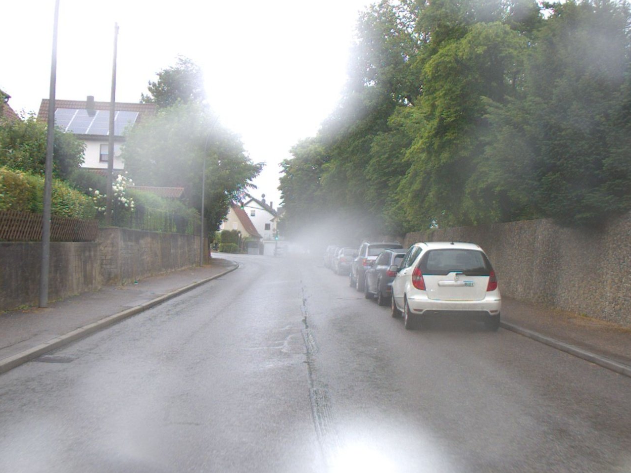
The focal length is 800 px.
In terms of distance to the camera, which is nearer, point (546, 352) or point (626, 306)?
point (546, 352)

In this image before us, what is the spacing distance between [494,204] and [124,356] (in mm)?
21652

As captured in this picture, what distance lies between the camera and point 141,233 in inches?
1154

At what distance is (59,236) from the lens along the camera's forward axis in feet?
62.6

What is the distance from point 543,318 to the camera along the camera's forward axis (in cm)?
1629

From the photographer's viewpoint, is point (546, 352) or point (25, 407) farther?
point (546, 352)

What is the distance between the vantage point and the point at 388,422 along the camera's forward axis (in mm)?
6906

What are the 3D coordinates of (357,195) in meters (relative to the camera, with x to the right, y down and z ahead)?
(3.24, -3.01, 61.86)

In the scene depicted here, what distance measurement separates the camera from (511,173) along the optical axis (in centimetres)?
1767

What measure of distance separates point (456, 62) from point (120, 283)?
12.4 metres

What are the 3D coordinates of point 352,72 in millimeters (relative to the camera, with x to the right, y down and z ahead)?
(2781, -11769, 60169)

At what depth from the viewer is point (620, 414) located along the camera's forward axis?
7482 mm

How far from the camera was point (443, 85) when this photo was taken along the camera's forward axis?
86.9 ft

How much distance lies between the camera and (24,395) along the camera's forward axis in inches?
317

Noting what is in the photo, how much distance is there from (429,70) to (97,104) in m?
40.9

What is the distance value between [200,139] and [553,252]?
108ft

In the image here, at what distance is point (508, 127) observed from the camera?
664 inches

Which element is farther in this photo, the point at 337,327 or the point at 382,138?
the point at 382,138

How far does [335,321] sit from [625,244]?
19.6 ft

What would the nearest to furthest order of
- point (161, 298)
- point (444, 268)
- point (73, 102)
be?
point (444, 268)
point (161, 298)
point (73, 102)

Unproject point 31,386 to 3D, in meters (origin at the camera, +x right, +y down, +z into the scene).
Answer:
(-3.02, 1.53, 8.48)

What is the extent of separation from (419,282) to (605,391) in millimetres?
6291

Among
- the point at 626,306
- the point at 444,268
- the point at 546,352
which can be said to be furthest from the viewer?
the point at 626,306
